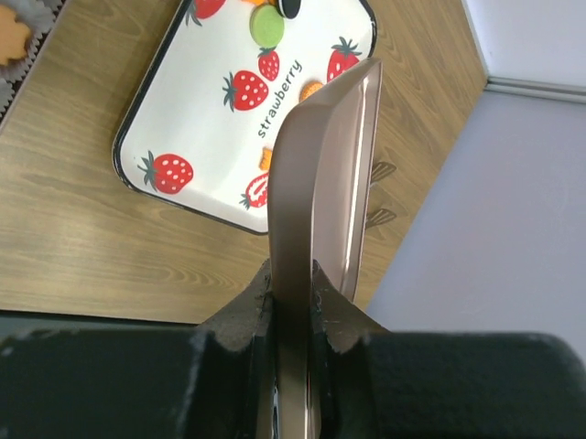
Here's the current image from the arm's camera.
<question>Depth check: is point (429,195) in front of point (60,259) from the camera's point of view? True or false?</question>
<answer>false</answer>
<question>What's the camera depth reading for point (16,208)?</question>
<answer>0.322 m</answer>
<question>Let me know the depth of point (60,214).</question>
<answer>0.349 m</answer>
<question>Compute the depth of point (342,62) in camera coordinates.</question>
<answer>0.513 m</answer>
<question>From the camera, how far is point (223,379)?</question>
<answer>0.048 m</answer>
